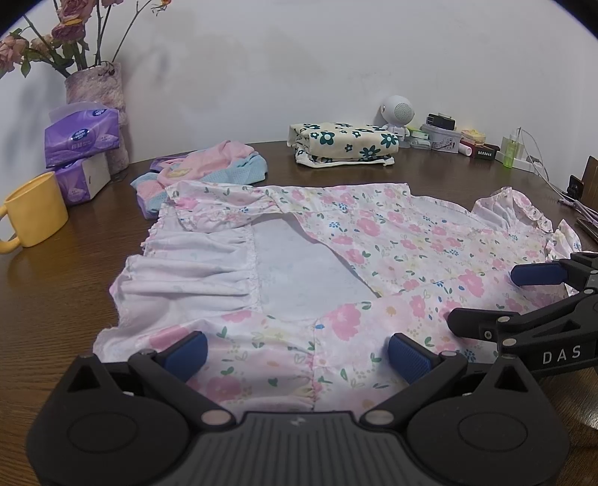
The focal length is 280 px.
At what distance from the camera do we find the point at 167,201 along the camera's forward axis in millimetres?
267

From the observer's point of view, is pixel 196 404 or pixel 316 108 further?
pixel 316 108

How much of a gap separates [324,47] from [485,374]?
684 mm

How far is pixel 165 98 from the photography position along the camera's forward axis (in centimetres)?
47.4

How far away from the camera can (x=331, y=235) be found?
24.7 cm

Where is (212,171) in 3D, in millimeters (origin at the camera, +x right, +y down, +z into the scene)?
(-116, -134, 345)

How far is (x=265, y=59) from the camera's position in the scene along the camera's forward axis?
478 millimetres

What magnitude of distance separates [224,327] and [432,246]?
0.200 meters

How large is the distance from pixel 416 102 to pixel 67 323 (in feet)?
2.759

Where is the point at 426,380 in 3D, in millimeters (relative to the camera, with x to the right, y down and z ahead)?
(39, 33, 75)

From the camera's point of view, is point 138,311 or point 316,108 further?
point 316,108

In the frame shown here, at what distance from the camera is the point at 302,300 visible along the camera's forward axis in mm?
186

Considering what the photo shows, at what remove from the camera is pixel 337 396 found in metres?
0.122

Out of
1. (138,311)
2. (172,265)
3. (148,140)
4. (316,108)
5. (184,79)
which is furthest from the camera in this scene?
(316,108)

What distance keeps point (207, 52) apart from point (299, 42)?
0.205m

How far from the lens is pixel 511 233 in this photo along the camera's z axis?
265mm

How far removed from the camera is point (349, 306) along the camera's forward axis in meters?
0.168

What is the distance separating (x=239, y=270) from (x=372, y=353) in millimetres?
112

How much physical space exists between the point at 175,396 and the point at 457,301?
183 mm

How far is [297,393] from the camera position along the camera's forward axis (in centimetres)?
12.3

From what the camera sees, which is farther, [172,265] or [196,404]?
[172,265]

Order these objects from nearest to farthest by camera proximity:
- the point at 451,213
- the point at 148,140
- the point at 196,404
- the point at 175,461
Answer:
the point at 175,461 → the point at 196,404 → the point at 451,213 → the point at 148,140

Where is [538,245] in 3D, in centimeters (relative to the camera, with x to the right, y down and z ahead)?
(28.2, -3.0, 23.7)
